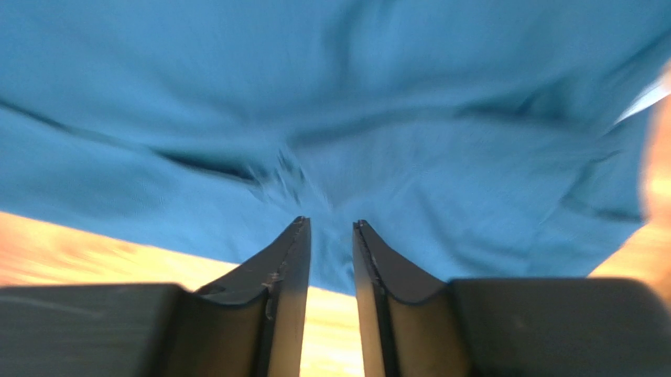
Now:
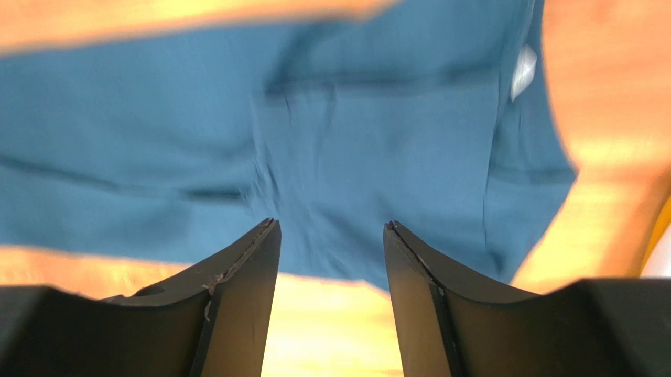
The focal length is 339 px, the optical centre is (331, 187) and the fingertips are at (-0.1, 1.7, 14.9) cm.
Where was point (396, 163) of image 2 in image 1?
[458, 181]
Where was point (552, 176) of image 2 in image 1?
[620, 219]
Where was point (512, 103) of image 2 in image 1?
[605, 155]
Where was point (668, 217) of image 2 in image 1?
out of view
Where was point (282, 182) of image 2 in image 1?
[315, 180]
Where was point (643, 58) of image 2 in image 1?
out of view
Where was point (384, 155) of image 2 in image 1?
[447, 174]
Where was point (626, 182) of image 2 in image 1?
out of view
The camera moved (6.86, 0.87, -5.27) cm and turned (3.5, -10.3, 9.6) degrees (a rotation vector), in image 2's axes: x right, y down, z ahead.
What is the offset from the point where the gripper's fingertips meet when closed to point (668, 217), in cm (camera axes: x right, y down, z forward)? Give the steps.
Match in image 1: out of view, so can't triangulate
Depth by eye ≈ 22.9 cm
Right of the camera ≈ 23.0 cm
Down from the camera ≈ 2.1 cm
Offset = (right, down, depth) − fingertips = (23.0, 2.1, 22.9) − (-0.1, 1.7, 14.9) = (23.1, 0.4, 8.0) cm
Between the fingers? no
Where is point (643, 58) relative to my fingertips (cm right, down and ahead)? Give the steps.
Match in image 1: out of view, so can't triangulate
Depth by eye ≈ 21.3 cm
Right of the camera ≈ 19.8 cm
Down from the camera ≈ -8.2 cm
Offset = (right, down, depth) − fingertips = (19.8, -8.2, 21.3) − (-0.1, 1.7, 14.9) = (19.9, -9.9, 6.4) cm
Between the fingers? no
